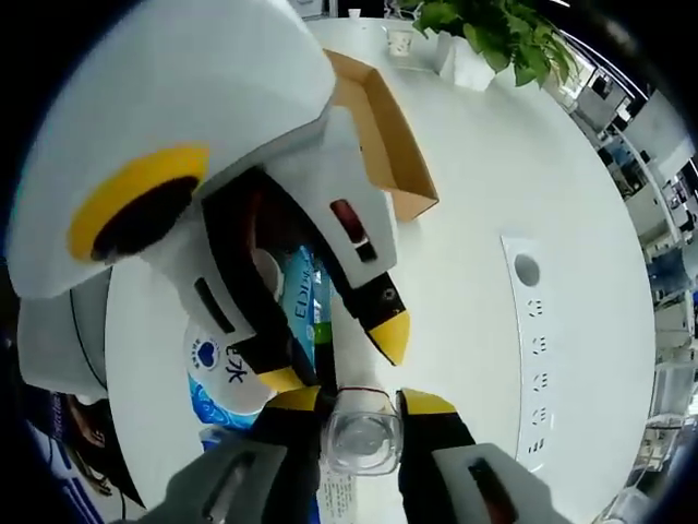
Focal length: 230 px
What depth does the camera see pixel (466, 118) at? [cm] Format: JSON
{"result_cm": 28.5}
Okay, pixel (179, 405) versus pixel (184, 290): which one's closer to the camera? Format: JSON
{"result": "pixel (184, 290)"}
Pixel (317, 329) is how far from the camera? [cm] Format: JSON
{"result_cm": 18.8}
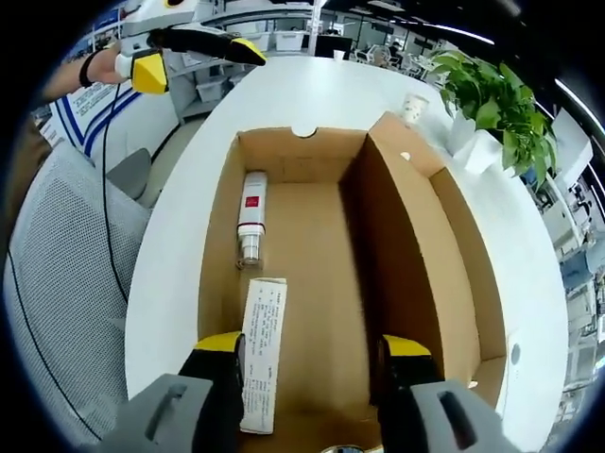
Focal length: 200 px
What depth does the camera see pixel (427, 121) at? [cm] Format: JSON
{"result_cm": 46.8}
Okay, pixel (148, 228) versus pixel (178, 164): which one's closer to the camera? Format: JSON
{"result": "pixel (148, 228)"}
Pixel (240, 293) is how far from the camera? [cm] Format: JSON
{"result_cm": 19.0}
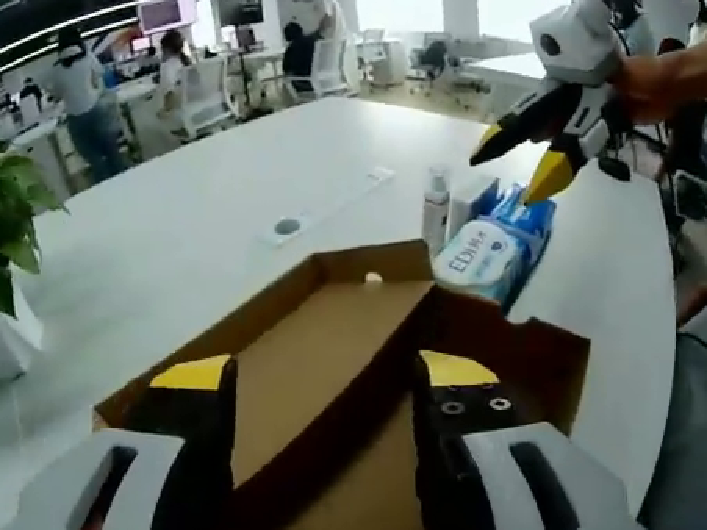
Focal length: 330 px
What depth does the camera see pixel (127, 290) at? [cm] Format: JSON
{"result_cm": 40.0}
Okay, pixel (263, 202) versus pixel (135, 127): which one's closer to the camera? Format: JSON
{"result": "pixel (263, 202)"}
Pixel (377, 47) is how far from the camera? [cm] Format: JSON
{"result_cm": 395.1}
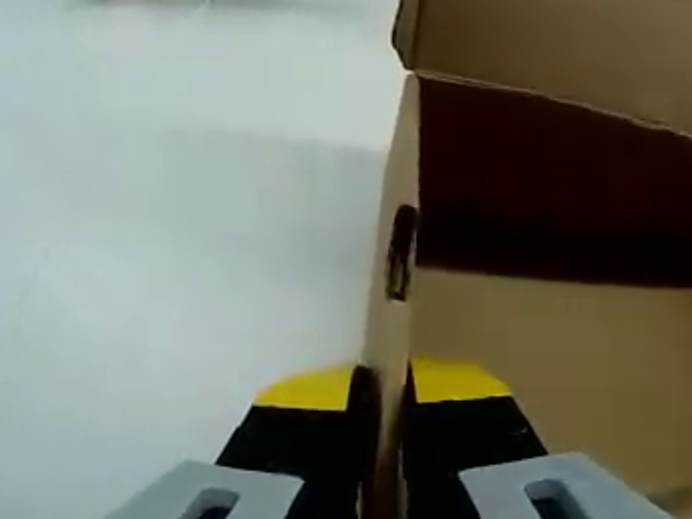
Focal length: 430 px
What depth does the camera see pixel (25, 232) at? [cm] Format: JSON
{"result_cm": 19.5}
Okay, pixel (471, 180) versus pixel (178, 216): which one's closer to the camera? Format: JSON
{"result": "pixel (471, 180)"}
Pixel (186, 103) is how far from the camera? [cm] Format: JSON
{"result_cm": 25.6}
